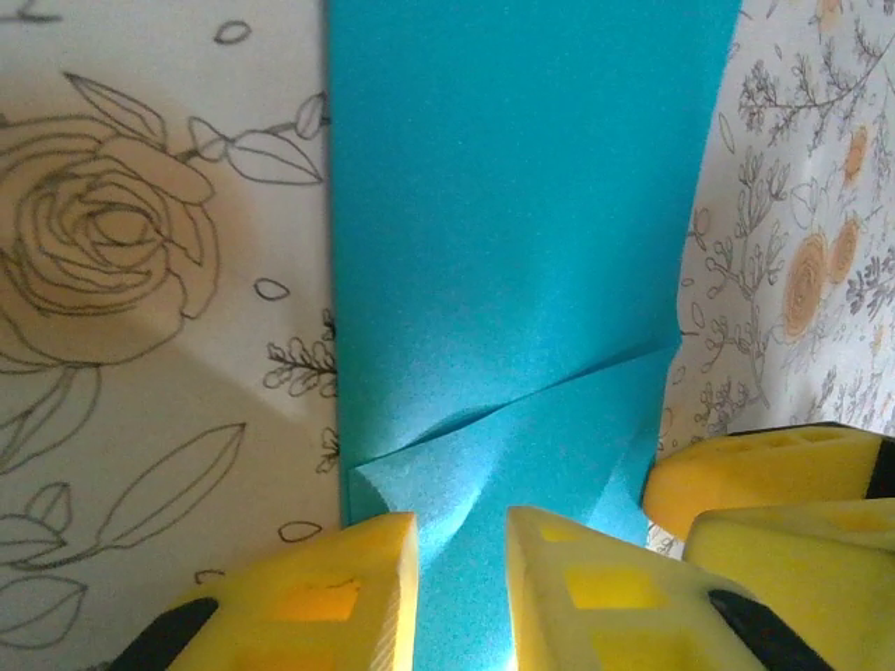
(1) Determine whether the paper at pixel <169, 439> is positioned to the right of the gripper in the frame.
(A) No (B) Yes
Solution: A
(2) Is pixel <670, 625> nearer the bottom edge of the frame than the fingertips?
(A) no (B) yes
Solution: B
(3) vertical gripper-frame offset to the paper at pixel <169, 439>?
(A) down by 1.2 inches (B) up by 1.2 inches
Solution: B
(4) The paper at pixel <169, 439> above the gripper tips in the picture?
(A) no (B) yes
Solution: B
